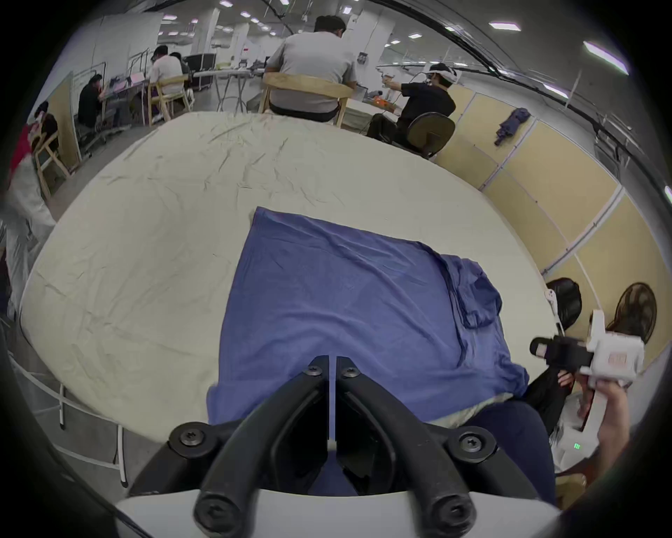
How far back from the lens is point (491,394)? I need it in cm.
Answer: about 25.1 cm
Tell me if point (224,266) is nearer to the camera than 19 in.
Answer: yes
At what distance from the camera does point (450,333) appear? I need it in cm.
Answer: about 31.1 cm
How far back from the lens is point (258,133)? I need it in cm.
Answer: about 55.9 cm
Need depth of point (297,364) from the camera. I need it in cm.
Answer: about 22.1 cm
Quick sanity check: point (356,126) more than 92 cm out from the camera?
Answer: yes
